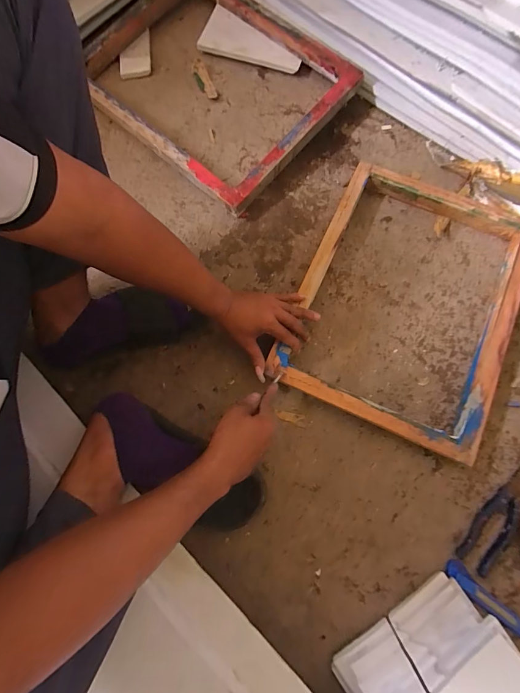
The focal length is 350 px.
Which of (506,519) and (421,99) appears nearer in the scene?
(506,519)

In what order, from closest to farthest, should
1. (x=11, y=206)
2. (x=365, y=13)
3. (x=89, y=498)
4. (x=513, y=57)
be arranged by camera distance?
(x=11, y=206)
(x=89, y=498)
(x=513, y=57)
(x=365, y=13)

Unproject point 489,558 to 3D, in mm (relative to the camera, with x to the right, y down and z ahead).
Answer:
(345, 314, 538)

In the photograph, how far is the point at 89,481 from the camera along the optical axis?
1.537ft

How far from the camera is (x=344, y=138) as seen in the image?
0.697 metres

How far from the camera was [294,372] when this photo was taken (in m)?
0.580

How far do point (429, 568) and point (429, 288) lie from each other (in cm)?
45.2

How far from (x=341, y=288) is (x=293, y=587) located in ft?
1.603

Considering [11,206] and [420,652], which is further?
[420,652]

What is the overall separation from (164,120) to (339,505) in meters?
0.814

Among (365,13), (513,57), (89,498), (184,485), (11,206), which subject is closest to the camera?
(11,206)

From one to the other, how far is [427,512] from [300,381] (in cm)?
28.3

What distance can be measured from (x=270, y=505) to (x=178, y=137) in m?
0.730

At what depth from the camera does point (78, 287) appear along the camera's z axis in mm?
528

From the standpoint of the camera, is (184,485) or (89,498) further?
(89,498)

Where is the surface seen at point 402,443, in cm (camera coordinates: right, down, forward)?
(23.8, 15.8, 58.6)

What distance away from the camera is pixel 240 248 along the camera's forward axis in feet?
2.187

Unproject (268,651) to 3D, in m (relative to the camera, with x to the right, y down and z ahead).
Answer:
(0.013, 0.390, 0.486)

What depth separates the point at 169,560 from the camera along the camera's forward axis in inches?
19.89

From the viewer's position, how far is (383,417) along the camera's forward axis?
0.558 metres

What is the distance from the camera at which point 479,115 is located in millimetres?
589

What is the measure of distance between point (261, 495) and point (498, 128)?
75.2cm

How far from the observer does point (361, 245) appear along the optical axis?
2.127 feet
